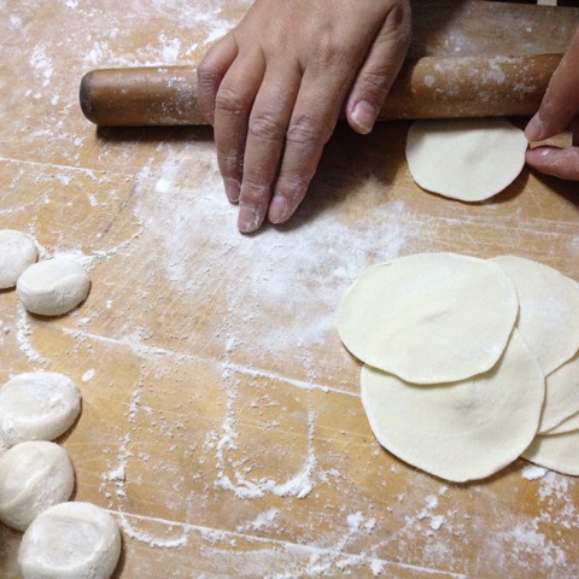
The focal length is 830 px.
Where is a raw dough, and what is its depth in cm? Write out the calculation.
Location: (430, 316)
Edges: (338, 323), (516, 310)
Apparent size = sqrt((516 - 338)^2 + (323 - 310)^2) = 178 px
Real size ≈ 8.4 cm
Depth = focal length * real size / apparent size = 830 * 8.4 / 178 = 39.2 cm
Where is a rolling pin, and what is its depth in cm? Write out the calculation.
Location: (402, 101)
Edges: (83, 98), (547, 83)
Apparent size = sqrt((547 - 83)^2 + (98 - 83)^2) = 464 px
Real size ≈ 24.4 cm
Depth = focal length * real size / apparent size = 830 * 24.4 / 464 = 43.6 cm
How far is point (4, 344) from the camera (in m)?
0.408
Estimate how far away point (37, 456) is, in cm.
36.8
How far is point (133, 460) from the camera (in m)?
0.381
